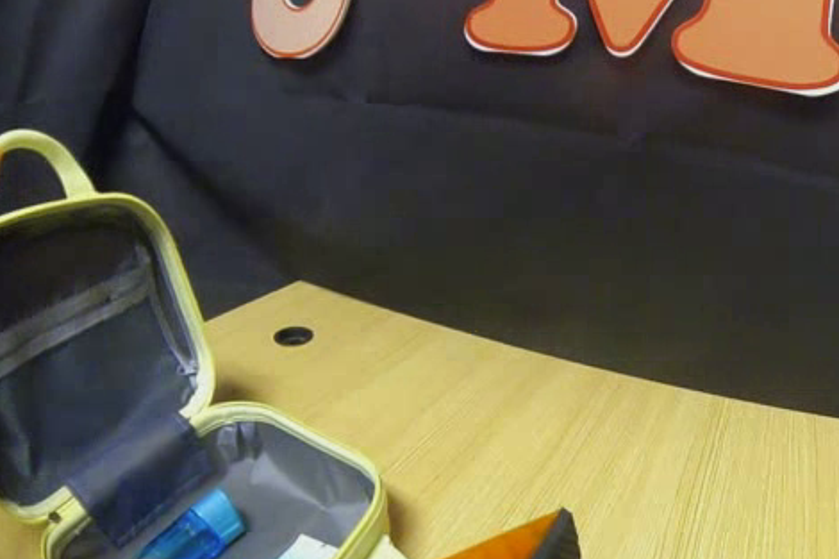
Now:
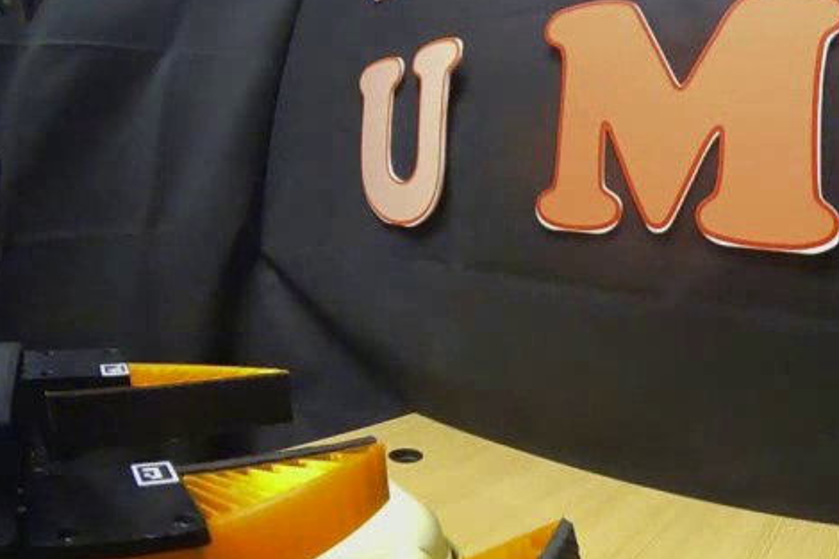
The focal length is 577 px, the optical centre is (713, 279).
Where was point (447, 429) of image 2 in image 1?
[337, 297]
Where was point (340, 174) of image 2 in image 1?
[226, 12]
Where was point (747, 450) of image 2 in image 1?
[697, 322]
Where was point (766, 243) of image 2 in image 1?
[756, 79]
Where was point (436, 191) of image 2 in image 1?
[339, 16]
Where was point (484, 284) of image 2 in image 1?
[390, 123]
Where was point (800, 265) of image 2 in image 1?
[791, 109]
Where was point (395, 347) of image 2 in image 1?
[278, 206]
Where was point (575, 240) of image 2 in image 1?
[511, 64]
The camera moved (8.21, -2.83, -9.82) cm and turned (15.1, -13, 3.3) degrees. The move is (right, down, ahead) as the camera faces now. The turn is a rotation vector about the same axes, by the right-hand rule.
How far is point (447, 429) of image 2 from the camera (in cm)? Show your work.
Match in image 1: (337, 297)
Lens distortion: too large to triangulate
Depth by eye ≈ 83.4 cm
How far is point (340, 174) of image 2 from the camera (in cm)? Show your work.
Match in image 1: (226, 12)
Lens distortion: too large to triangulate
Depth by eye ≈ 83.9 cm
